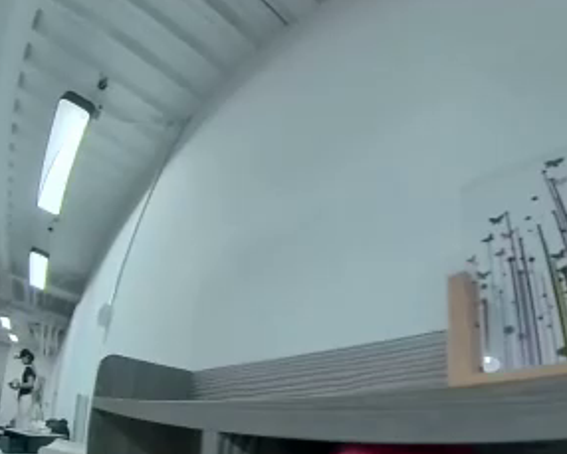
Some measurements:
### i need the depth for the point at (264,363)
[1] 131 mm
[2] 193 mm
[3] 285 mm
3

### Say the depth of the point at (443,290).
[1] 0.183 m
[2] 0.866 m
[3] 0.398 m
1

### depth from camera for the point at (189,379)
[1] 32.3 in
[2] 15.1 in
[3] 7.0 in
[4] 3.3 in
2

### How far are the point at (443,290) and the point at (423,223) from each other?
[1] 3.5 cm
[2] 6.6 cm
2

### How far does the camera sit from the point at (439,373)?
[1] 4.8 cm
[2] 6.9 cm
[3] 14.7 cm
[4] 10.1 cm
3

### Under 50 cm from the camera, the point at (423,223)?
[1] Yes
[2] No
1

